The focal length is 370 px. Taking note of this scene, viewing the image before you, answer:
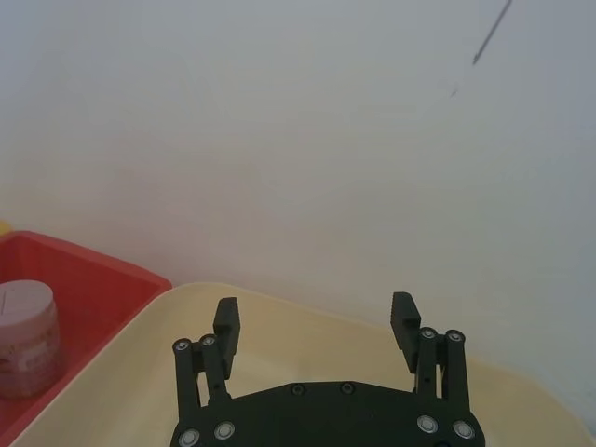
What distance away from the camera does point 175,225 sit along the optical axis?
403 millimetres

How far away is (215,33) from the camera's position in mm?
290

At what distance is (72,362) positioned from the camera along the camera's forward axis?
307mm

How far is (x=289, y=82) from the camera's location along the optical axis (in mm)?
287

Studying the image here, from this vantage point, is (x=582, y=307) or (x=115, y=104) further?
(x=115, y=104)

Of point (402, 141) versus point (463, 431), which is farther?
point (402, 141)

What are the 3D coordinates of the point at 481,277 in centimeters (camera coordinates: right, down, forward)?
(15.1, 4.4, 30.2)

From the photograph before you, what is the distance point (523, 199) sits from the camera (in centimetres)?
26.2

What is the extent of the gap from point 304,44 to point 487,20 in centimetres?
12.2

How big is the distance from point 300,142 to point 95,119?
22.7 cm

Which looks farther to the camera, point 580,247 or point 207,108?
point 207,108

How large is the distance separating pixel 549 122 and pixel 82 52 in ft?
1.30

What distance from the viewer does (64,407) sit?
212 millimetres

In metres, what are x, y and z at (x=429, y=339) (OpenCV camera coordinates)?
(0.052, 0.046, 0.146)

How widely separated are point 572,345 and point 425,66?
0.840ft

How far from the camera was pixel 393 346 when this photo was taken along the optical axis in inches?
12.28

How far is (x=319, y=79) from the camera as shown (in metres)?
0.28

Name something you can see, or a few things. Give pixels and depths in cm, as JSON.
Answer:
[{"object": "beige bin", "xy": [313, 315], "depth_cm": 31.6}]
